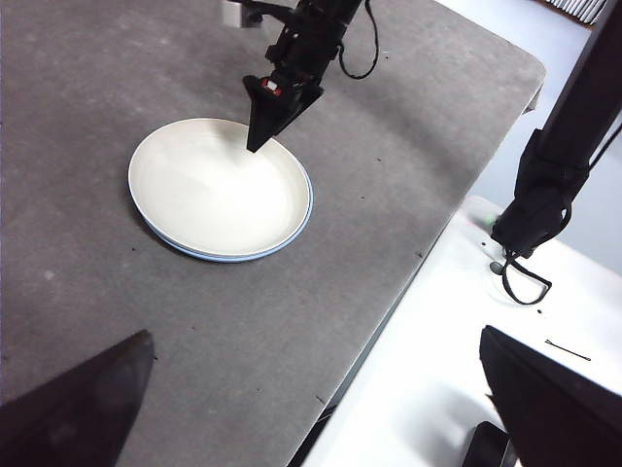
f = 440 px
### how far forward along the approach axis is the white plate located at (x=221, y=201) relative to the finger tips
Around 401 millimeters forward.

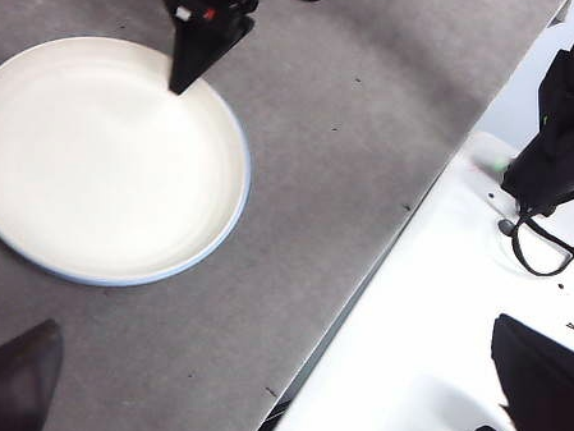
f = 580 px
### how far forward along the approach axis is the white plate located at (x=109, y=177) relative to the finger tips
Around 352 millimeters forward.

